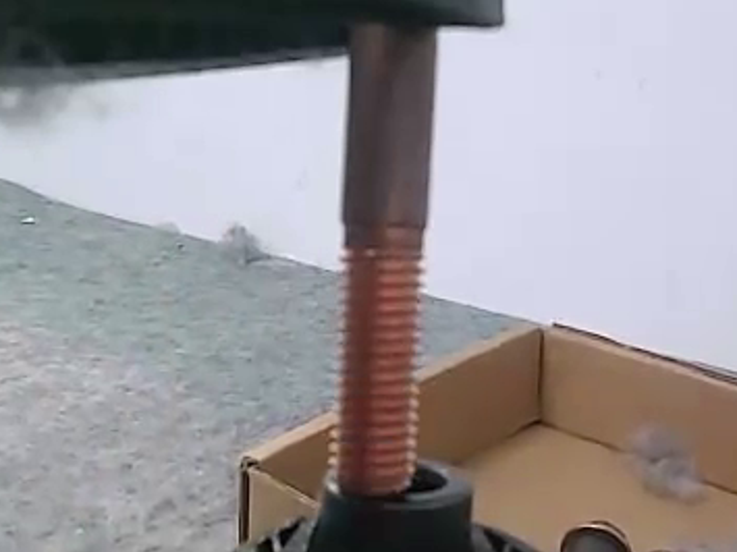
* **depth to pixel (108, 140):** 62.6 cm
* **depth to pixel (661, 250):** 44.5 cm
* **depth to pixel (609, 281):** 46.6 cm
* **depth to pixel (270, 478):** 26.3 cm
